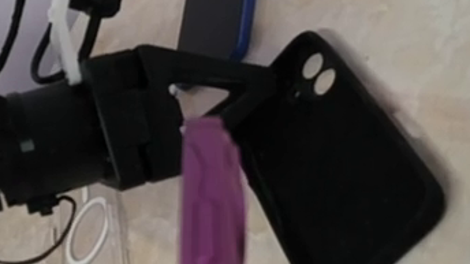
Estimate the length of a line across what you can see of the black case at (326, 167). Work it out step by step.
True size ≈ 7.9 cm
Opposite edges: (266, 215), (390, 117)
Apparent size = √((390 − 266)² + (215 − 117)²) = 158 px
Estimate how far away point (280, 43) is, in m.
0.409
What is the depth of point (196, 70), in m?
0.350
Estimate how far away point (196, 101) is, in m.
0.459
